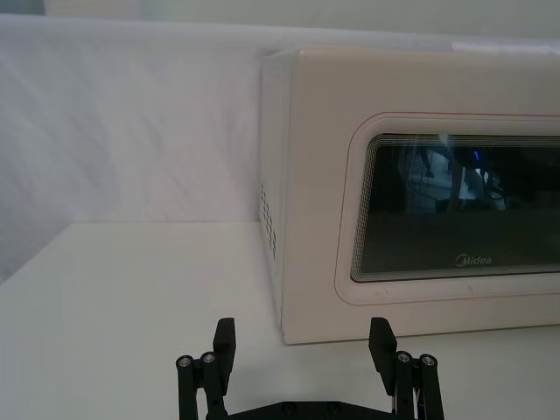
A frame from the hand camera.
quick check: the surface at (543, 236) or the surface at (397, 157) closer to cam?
surface at (397, 157)

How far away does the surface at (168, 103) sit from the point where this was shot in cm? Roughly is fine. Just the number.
49

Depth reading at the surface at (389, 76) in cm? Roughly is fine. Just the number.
22

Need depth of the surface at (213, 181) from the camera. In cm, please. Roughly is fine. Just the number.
54

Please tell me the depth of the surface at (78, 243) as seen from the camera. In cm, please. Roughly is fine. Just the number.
47

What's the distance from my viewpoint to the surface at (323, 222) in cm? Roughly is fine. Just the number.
26

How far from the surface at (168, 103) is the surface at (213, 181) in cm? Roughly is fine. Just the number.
13

